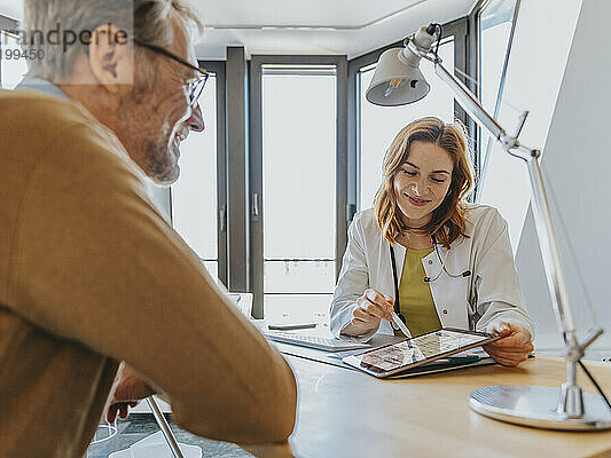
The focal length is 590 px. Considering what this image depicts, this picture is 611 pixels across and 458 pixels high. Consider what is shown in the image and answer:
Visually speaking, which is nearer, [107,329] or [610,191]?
[107,329]

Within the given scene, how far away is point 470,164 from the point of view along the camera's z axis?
1707 mm

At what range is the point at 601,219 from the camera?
213 centimetres

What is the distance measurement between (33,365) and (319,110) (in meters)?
3.20

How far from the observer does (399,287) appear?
1.61 m

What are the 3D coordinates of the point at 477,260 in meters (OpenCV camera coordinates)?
(0.45, 0.08, 1.53)

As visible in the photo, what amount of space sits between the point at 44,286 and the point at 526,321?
3.60 ft

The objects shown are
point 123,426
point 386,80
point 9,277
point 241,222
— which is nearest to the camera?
point 9,277

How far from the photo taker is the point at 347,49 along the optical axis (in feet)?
11.4

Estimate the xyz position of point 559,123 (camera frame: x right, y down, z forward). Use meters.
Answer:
(0.87, -0.36, 2.00)

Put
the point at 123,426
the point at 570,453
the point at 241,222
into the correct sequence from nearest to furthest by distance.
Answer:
the point at 570,453 < the point at 123,426 < the point at 241,222

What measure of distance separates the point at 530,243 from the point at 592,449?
1.84 meters

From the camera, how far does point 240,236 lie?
359 centimetres

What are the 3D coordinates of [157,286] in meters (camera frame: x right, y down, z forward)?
(-0.12, 0.05, 0.49)

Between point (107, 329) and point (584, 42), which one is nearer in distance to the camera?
point (107, 329)

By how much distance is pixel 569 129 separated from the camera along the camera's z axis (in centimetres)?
201

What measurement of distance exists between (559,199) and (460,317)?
35.7 inches

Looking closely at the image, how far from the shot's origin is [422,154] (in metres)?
1.65

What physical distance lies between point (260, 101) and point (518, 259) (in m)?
1.88

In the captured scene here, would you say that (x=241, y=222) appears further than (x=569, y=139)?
Yes

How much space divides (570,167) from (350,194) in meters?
1.59

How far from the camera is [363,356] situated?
1.07 m

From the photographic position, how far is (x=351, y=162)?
3.55 m
